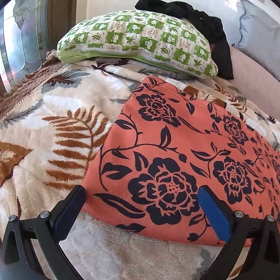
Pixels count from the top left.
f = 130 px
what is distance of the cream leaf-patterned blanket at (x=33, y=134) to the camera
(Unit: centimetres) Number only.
17.2
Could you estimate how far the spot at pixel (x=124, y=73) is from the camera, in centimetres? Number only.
29.7
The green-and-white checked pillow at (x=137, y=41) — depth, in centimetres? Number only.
27.8
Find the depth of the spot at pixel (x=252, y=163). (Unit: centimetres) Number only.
17.3
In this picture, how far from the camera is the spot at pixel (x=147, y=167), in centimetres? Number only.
13.7
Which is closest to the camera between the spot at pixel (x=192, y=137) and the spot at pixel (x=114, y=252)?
spot at pixel (x=114, y=252)
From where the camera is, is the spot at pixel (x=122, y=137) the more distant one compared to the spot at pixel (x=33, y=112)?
no
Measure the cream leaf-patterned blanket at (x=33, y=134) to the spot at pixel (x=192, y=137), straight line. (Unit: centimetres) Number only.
25.7
